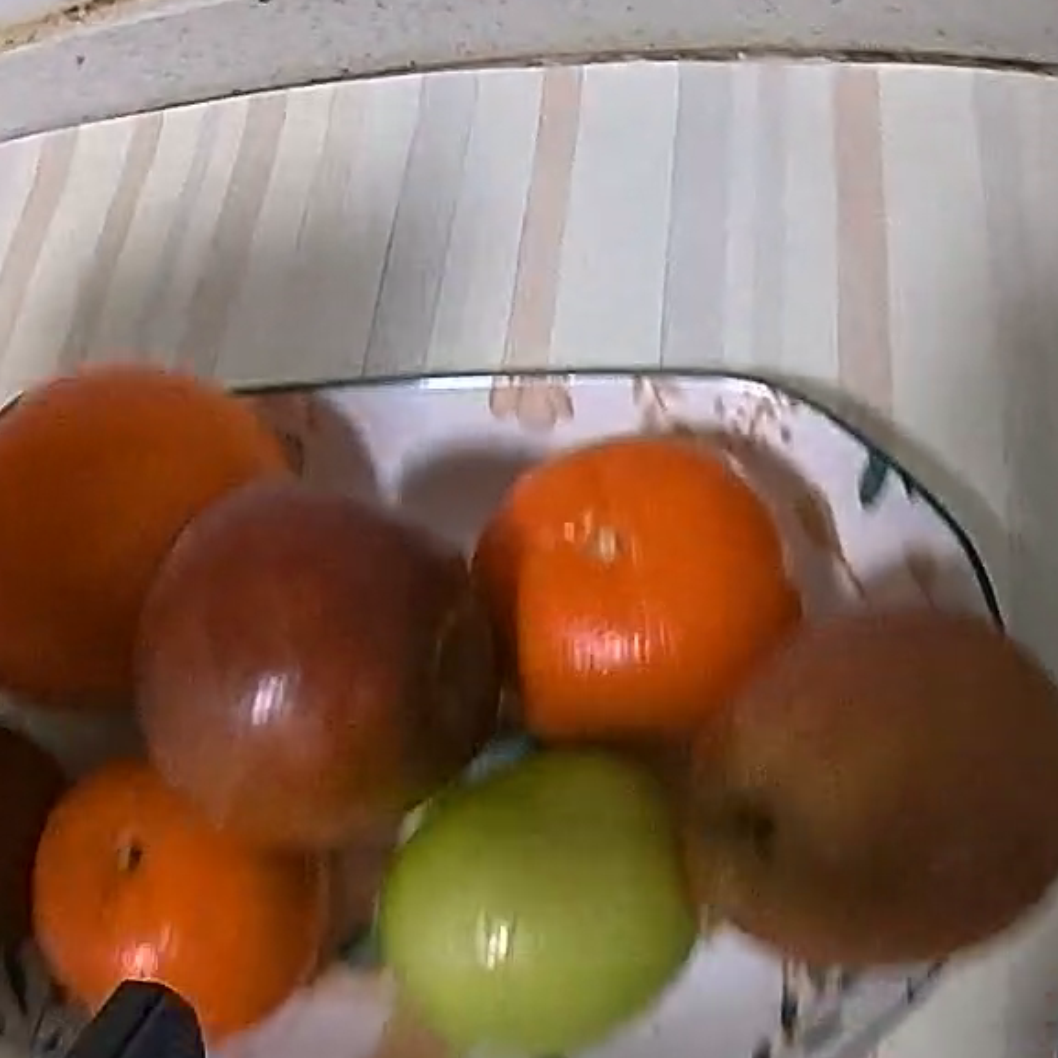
### If I tell you to grab whichever is farther right in the image, which do you take, the big orange @ [48, 525] or the dark red apple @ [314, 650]?
The dark red apple

### If the arm adds an item to the left end of the row formed by the big orange @ [48, 525] and the dark red apple, which one does it go next to, the dark red apple or the big orange @ [48, 525]?
The big orange

